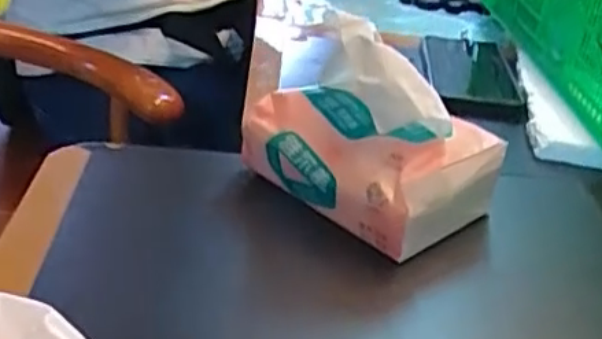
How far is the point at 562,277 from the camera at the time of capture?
1.384ft

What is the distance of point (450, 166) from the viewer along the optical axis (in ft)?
1.413

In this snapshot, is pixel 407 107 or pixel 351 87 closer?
pixel 407 107

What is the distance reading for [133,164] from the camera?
1.698ft

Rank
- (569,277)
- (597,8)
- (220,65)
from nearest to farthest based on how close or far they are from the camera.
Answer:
(569,277), (597,8), (220,65)

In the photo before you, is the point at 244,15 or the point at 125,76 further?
the point at 244,15

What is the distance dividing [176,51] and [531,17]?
0.441 meters

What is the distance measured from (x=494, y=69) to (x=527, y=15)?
0.267 ft

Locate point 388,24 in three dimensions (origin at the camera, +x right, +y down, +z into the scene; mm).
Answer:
(96, -158, 843)

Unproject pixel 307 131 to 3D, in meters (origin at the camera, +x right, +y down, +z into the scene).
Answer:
(0.004, -0.023, 0.459)

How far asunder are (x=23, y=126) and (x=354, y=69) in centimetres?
73.3

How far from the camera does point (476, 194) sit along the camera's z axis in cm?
46.0

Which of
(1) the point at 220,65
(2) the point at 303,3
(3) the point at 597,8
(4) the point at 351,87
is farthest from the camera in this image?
(1) the point at 220,65

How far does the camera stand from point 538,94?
2.082ft

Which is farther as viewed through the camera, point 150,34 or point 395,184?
point 150,34

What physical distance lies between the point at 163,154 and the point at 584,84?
343 millimetres

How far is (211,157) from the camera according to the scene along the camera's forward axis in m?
0.514

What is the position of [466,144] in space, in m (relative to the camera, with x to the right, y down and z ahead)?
(0.096, -0.014, 0.439)

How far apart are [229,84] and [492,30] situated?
0.339m

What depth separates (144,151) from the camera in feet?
1.681

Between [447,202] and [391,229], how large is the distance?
4.0 centimetres

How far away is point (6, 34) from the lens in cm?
79.3

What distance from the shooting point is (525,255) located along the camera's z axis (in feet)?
1.441
